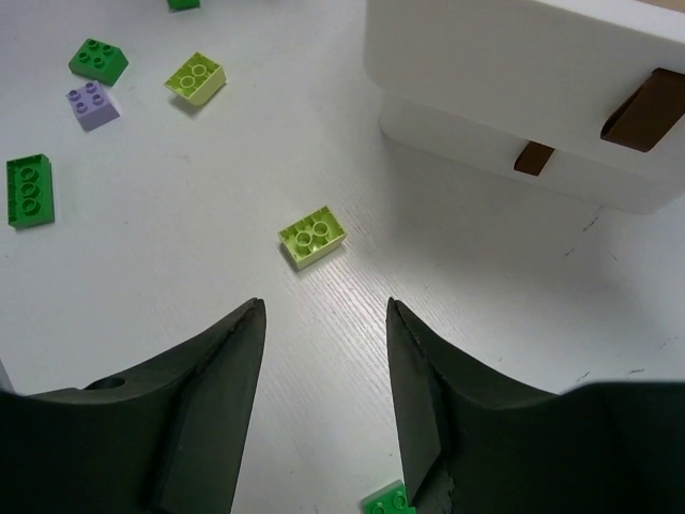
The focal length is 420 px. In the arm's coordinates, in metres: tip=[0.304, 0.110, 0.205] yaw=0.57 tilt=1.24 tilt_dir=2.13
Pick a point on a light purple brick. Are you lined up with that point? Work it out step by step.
Light purple brick: at (93, 109)
Going straight down, the gripper lands at: (326, 369)
Error right in the image ≈ -0.218 m
Error up in the image ≈ 0.227 m
Image right, in the arm's axes = (cos(yaw), sin(yaw)) = (cos(0.57), sin(0.57)) = (0.842, 0.540)
Image up, in the arm's axes = (-sin(yaw), cos(yaw)) = (-0.540, 0.842)
Move = error right × image right + error up × image up = -0.218 × (0.842, 0.540) + 0.227 × (-0.540, 0.842) = (-0.306, 0.073) m
New position = tip + move = (0.304, 0.110) + (-0.306, 0.073) = (-0.002, 0.183) m
Distance to move = √((-0.306)² + 0.073²) = 0.315 m
Lined up (within 0.02 m)? 0.315 ≥ 0.02, so no
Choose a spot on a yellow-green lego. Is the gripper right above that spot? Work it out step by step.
Yellow-green lego: at (198, 79)
Going straight down, the gripper lands at: (326, 369)
Error right in the image ≈ -0.126 m
Error up in the image ≈ 0.263 m
Image right, in the arm's axes = (cos(yaw), sin(yaw)) = (cos(0.57), sin(0.57)) = (0.842, 0.540)
Image up, in the arm's axes = (-sin(yaw), cos(yaw)) = (-0.540, 0.842)
Move = error right × image right + error up × image up = -0.126 × (0.842, 0.540) + 0.263 × (-0.540, 0.842) = (-0.248, 0.153) m
New position = tip + move = (0.304, 0.110) + (-0.248, 0.153) = (0.056, 0.263) m
Distance to move = √((-0.248)² + 0.153²) = 0.291 m
Lined up (within 0.02 m)? 0.291 ≥ 0.02, so no
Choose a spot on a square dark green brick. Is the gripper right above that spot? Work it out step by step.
Square dark green brick: at (101, 61)
Going straight down, the gripper lands at: (326, 369)
Error right in the image ≈ -0.220 m
Error up in the image ≈ 0.279 m
Image right, in the arm's axes = (cos(yaw), sin(yaw)) = (cos(0.57), sin(0.57)) = (0.842, 0.540)
Image up, in the arm's axes = (-sin(yaw), cos(yaw)) = (-0.540, 0.842)
Move = error right × image right + error up × image up = -0.220 × (0.842, 0.540) + 0.279 × (-0.540, 0.842) = (-0.336, 0.116) m
New position = tip + move = (0.304, 0.110) + (-0.336, 0.116) = (-0.032, 0.226) m
Distance to move = √((-0.336)² + 0.116²) = 0.355 m
Lined up (within 0.02 m)? 0.355 ≥ 0.02, so no
